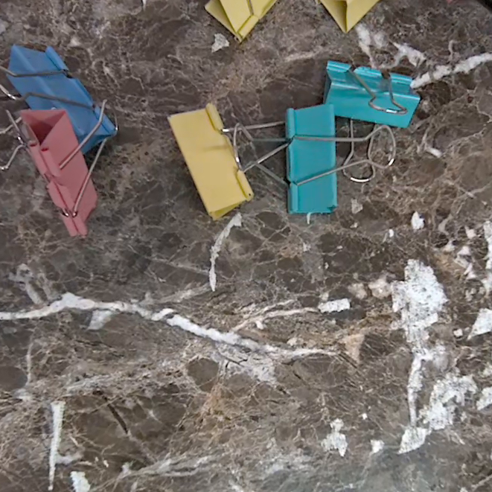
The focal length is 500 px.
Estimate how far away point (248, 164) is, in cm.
27.5
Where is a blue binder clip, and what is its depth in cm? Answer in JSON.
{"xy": [375, 96], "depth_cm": 26.5}
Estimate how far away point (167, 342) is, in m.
0.27
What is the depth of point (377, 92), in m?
0.27
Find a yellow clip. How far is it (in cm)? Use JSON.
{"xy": [206, 149], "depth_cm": 25.6}
